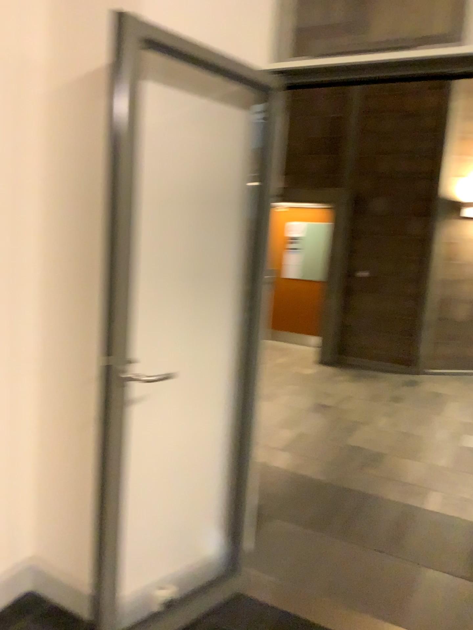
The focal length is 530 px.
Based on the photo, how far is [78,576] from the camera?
2088 mm

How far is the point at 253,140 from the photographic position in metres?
2.13

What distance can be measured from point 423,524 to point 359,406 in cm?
209

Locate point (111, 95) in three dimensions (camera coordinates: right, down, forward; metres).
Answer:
(-0.43, -0.73, 1.78)

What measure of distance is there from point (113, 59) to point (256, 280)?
94cm

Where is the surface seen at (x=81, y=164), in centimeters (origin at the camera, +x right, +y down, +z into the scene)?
(-57, -54, 192)

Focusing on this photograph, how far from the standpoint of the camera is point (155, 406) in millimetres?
1986

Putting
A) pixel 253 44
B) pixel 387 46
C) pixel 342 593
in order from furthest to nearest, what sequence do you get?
pixel 342 593 > pixel 253 44 > pixel 387 46

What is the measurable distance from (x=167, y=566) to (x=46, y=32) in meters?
2.11

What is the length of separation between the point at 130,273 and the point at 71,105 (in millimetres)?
734

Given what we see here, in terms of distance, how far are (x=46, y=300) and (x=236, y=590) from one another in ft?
4.68

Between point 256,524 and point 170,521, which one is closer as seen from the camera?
point 170,521

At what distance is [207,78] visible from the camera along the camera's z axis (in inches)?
75.8

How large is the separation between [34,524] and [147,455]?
0.63 metres

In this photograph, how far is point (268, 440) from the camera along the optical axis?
3984 mm

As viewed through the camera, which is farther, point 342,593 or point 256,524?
point 256,524

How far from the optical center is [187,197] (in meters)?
1.94

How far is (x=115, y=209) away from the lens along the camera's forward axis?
5.18ft

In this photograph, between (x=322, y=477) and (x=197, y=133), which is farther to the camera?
(x=322, y=477)

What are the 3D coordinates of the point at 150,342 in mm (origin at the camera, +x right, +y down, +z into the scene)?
(-320, 106, 1931)

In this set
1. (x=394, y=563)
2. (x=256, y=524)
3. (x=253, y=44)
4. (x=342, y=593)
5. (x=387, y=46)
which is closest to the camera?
(x=387, y=46)

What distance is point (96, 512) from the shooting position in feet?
5.85

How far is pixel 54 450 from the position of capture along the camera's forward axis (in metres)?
2.10
